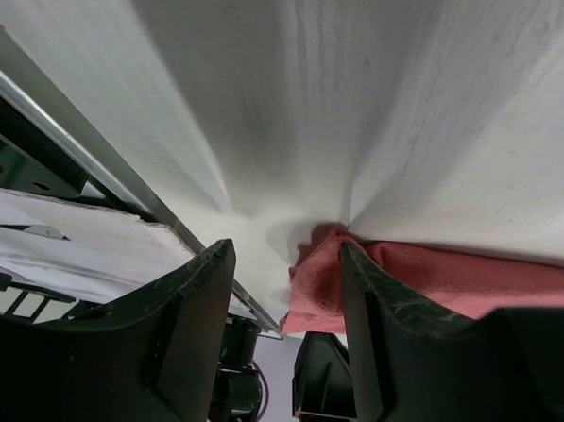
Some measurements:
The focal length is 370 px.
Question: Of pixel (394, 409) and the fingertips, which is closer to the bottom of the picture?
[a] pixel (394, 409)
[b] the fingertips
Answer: a

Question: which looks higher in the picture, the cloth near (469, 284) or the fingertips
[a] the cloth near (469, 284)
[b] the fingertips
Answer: b

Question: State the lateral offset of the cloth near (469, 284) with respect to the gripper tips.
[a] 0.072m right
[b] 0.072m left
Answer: a

